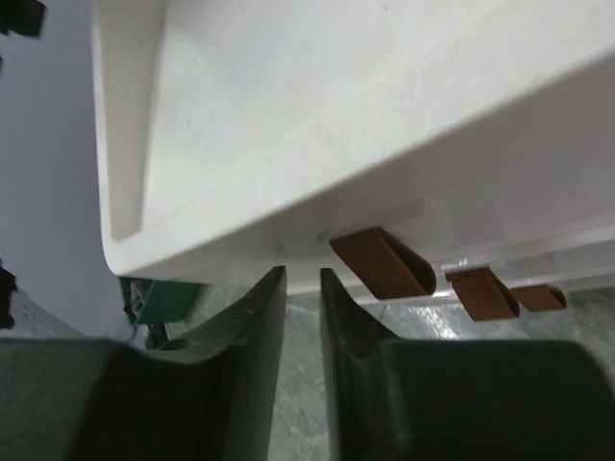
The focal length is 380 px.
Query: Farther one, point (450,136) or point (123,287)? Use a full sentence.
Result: Of point (450,136) and point (123,287), the camera is farther from point (123,287).
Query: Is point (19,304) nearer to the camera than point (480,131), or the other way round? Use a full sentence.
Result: When point (480,131) and point (19,304) are compared by distance to the camera, the closer is point (480,131).
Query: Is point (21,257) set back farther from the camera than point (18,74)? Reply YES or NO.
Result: YES
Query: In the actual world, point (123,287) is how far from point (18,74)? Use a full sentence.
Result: In the real scene, point (123,287) and point (18,74) are separated by 14.6 inches, point to point.
